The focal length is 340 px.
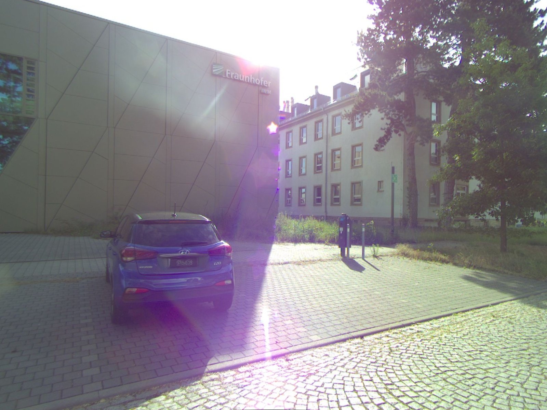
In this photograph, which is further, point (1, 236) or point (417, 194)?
point (417, 194)

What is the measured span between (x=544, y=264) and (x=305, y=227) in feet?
30.6

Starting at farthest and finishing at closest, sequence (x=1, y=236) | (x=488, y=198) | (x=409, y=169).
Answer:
(x=409, y=169) > (x=1, y=236) > (x=488, y=198)

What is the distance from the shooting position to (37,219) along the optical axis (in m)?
15.0

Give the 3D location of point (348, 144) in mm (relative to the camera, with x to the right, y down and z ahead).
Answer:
(7287, -5637, 32610)

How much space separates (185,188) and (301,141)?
76.7 feet

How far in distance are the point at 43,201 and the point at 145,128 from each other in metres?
5.63

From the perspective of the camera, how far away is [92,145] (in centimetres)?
1607

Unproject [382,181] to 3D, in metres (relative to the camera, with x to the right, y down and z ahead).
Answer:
(9.42, -1.92, 28.94)

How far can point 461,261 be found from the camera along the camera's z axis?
10.2m

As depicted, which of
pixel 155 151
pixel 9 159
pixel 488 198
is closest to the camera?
pixel 488 198

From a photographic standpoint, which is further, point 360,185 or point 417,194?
point 360,185

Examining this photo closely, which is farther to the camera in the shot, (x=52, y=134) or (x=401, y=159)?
(x=401, y=159)

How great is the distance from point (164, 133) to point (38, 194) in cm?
633

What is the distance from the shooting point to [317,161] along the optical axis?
42.0 meters

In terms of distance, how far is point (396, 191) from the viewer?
2769cm

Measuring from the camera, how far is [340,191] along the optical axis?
3351 cm

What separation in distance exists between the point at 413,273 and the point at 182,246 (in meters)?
6.30

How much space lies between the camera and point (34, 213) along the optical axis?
1492cm

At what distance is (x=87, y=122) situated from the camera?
16.0m

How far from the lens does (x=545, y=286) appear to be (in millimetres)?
7466

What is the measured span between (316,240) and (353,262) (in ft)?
16.3

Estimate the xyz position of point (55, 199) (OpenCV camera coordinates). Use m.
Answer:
(-9.87, -0.24, 15.35)
